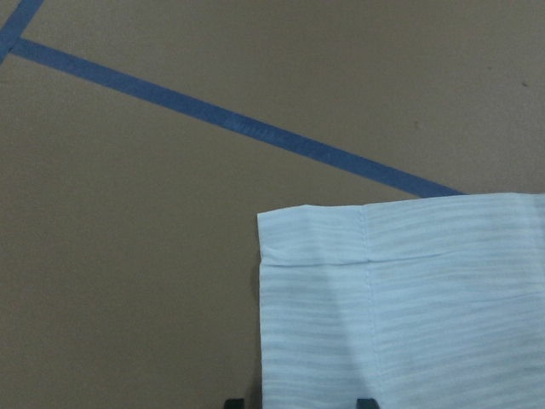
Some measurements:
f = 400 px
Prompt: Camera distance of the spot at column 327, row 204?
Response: About 0.182 metres

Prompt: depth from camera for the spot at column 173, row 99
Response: About 0.190 metres

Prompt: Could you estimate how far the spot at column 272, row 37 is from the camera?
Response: About 0.205 metres

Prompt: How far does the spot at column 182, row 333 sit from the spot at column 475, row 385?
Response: About 0.121 metres

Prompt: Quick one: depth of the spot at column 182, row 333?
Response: About 0.159 metres

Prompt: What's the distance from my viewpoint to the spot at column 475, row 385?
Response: About 0.162 metres

